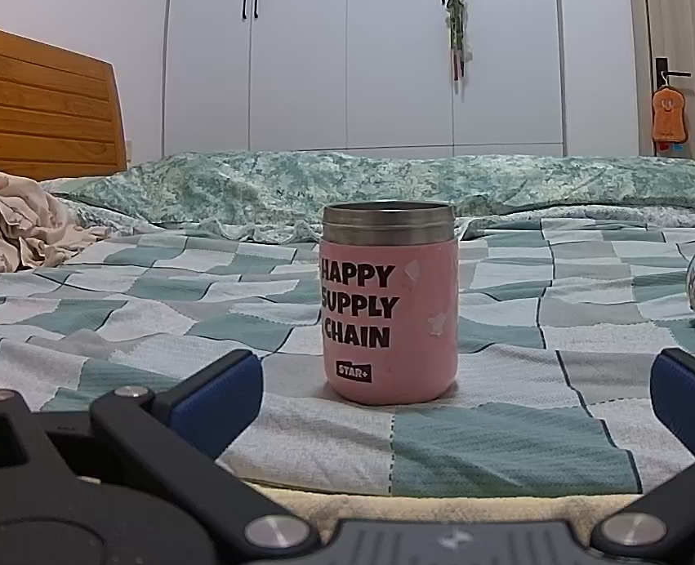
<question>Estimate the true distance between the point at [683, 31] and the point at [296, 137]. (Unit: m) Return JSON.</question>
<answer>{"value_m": 1.674}</answer>
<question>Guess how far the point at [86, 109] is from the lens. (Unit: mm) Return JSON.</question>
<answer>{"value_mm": 2002}</answer>
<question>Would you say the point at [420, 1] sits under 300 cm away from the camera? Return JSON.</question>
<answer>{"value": true}</answer>
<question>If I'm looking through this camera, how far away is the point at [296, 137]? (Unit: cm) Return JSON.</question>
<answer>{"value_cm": 250.9}</answer>
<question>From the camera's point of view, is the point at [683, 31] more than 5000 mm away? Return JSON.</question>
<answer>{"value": false}</answer>
